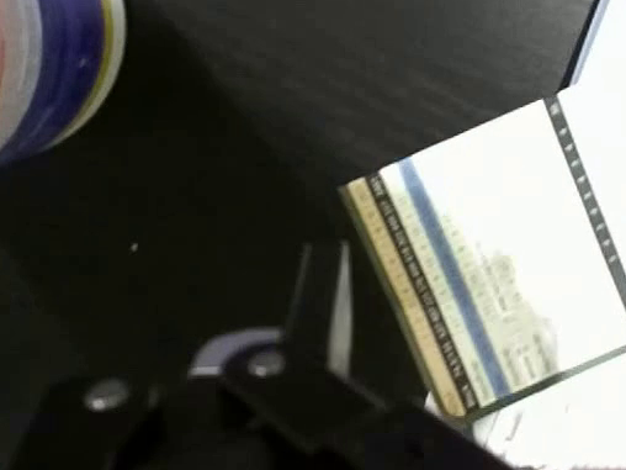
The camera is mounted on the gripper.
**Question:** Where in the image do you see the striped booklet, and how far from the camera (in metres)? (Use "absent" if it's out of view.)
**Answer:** (583, 248), 0.328 m

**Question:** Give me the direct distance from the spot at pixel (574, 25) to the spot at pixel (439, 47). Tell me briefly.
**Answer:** Around 0.052 m, point to point.

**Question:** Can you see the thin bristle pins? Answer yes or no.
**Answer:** no

